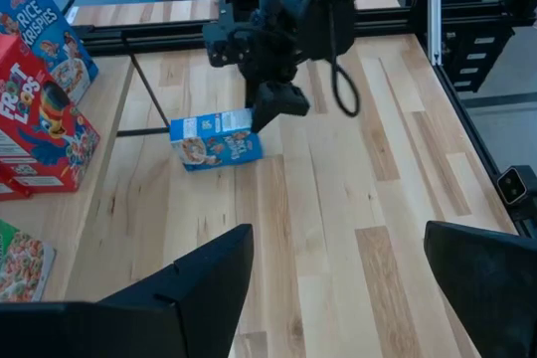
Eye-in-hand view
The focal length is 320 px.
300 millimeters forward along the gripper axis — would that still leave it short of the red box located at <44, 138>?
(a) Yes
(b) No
b
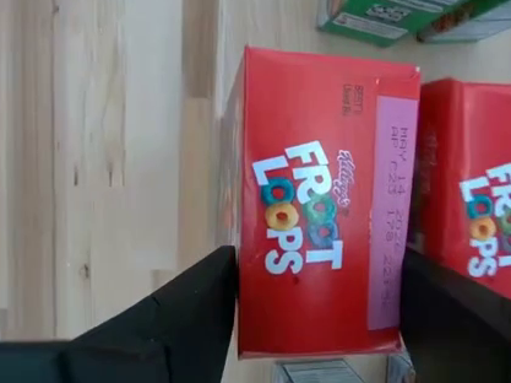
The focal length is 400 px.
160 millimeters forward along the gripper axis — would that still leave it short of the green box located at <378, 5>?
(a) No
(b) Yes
a
